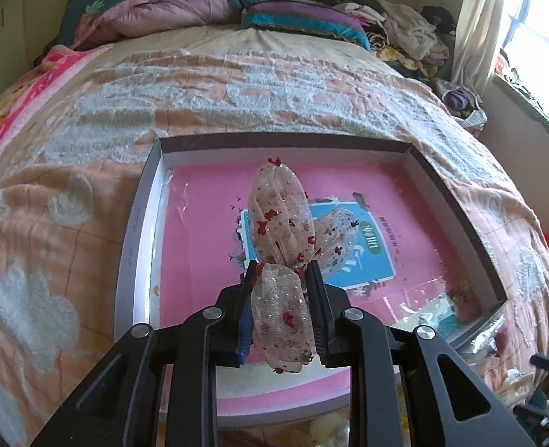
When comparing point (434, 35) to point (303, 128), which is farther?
point (434, 35)

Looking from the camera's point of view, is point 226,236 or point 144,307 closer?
point 144,307

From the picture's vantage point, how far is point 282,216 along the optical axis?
0.381 ft

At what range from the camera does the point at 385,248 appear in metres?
0.197

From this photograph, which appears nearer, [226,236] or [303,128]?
[226,236]

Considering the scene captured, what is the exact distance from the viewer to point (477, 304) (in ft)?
0.547

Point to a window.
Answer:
(546, 49)

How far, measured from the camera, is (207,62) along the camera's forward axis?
15.98 inches

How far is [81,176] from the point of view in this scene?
0.600 feet

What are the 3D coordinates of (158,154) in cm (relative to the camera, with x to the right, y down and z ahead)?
(-11.0, -6.3, 20.1)

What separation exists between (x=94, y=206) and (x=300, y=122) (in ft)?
0.870

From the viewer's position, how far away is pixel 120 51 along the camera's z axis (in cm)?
54.9

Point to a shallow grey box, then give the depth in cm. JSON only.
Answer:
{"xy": [136, 212], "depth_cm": 15.3}

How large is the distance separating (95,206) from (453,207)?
36.5 cm

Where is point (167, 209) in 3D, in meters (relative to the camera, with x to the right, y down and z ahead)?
(-0.094, -0.011, 0.195)

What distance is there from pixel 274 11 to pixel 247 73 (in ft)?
2.221

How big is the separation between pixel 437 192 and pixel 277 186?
0.214m

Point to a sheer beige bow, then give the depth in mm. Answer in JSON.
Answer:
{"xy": [278, 212], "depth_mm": 117}

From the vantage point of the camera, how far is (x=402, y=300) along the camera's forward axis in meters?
0.170

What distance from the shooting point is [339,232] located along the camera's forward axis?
129 millimetres
